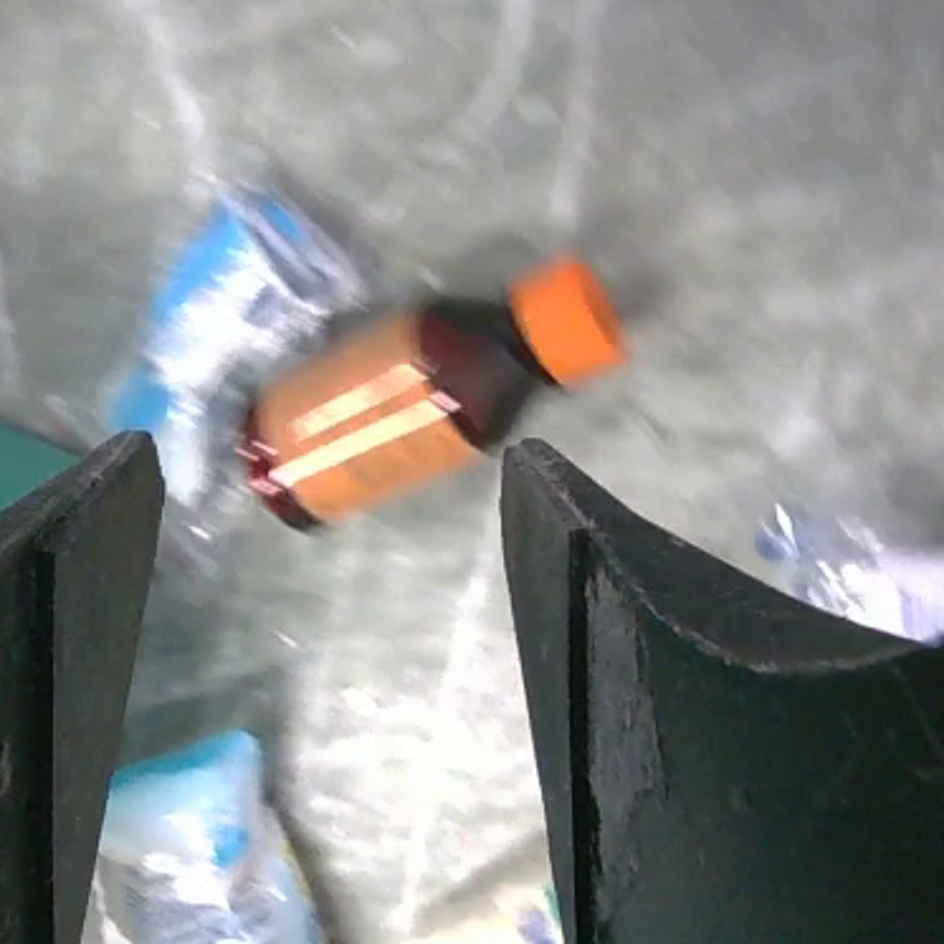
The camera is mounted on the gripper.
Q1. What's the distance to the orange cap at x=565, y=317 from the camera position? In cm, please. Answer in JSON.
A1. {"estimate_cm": 23.3}

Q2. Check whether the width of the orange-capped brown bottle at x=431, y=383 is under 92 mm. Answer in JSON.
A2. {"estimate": true}

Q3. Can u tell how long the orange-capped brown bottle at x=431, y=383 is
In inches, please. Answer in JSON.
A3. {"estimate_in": 4.0}

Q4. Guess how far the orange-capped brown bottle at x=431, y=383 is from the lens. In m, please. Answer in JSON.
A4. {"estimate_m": 0.240}

